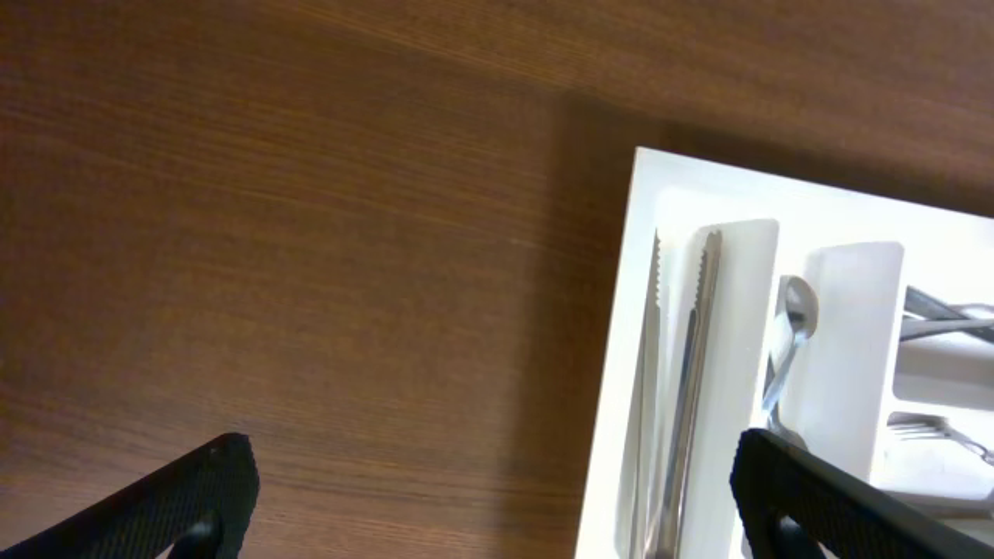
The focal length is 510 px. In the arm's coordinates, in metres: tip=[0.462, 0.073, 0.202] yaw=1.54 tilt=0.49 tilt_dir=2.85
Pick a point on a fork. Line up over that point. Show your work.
Fork: pixel (917, 427)
Going straight down, the gripper lands at: (447, 341)
Error right in the picture ~ 0.323 m
Error up in the picture ~ -0.059 m
Picture right, in the arm's axes = (cos(yaw), sin(yaw)) = (cos(1.54), sin(1.54)) = (0.031, 1.000)
Picture up, in the arm's axes = (-sin(yaw), cos(yaw)) = (-1.000, 0.031)
Move = error right * picture right + error up * picture up = 0.323 * (0.031, 1.000) + (-0.059) * (-1.000, 0.031) = (0.069, 0.321) m
New position = tip + move = (0.462, 0.073) + (0.069, 0.321) = (0.531, 0.394) m
Length of the move = sqrt(0.069**2 + 0.321**2) = 0.328 m
Already lined up (within 0.02 m)? 0.328 >= 0.02, so no
